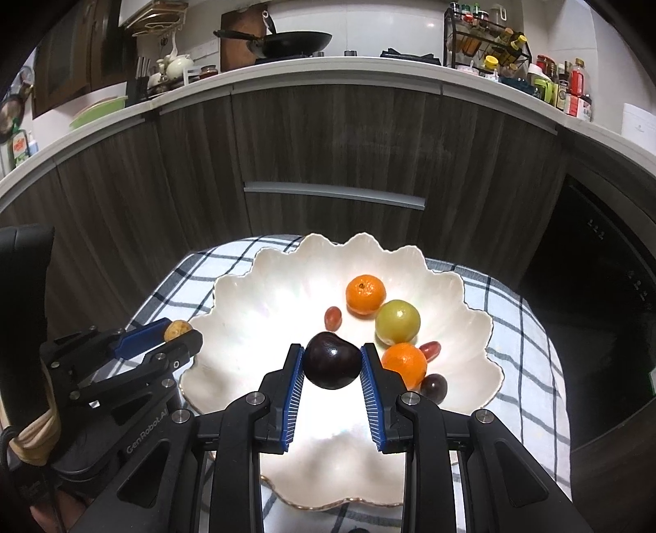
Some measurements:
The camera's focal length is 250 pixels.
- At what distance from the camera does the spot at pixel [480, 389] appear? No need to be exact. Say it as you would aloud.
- seventeen centimetres
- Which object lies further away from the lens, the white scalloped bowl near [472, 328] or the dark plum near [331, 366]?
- the white scalloped bowl
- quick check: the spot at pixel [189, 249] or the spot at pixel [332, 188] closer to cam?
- the spot at pixel [332, 188]
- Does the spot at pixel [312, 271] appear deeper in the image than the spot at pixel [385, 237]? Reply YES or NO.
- NO
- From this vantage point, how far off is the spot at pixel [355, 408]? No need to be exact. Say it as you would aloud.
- twenty-two centimetres
